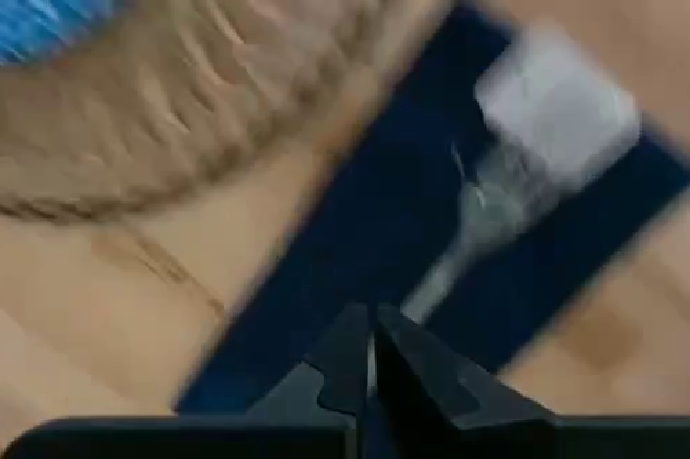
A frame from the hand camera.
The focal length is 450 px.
The estimate for the length of the white tag is 6.2cm.
For the wicker versus the white tag, the deeper object is the wicker.
